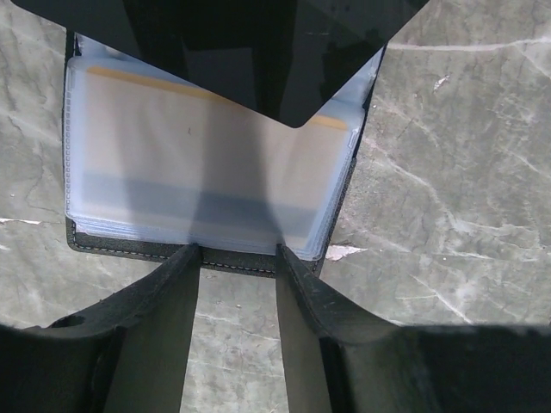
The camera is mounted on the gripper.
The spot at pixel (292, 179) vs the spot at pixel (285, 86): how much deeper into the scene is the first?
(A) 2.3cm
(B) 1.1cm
A
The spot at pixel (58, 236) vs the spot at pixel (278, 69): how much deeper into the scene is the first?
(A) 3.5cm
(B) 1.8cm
A
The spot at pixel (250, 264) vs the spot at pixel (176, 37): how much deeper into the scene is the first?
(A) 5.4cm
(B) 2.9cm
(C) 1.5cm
A
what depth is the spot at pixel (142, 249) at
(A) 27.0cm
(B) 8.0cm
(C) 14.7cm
C
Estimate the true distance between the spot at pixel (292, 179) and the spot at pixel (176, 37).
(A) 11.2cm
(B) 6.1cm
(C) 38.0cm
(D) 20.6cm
B
